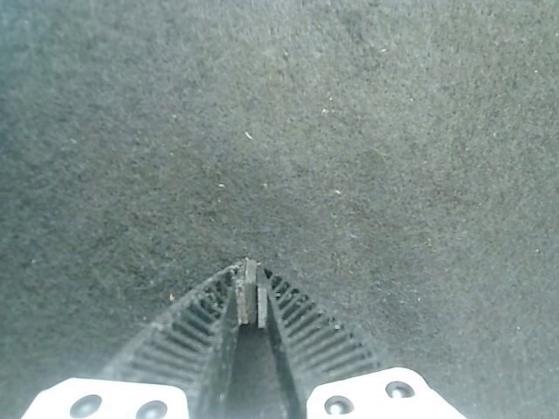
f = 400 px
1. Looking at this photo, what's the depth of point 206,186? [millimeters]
It's roughly 126 millimeters from the lens.
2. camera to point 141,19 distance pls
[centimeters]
Its depth is about 11.7 centimeters.
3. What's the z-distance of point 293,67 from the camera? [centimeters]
12.3 centimeters or so.
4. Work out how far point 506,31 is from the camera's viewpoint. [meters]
Roughly 0.131 meters.
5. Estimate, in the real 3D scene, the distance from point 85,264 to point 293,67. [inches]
About 3.5 inches.
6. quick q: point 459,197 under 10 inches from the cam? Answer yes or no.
yes
